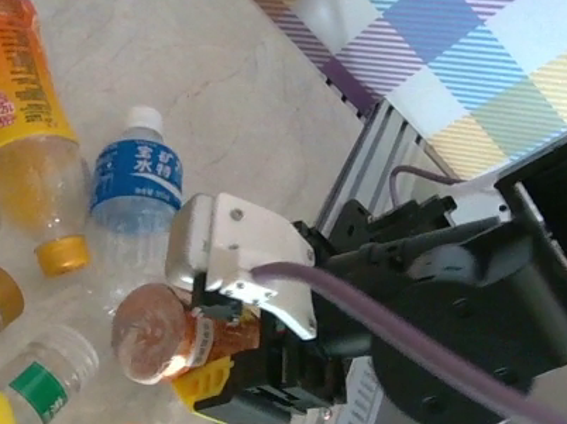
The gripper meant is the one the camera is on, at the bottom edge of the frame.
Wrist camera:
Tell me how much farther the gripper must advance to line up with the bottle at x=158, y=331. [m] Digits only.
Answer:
0.176
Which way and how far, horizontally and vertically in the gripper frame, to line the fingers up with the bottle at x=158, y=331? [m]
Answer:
left by 0.071; down by 0.120
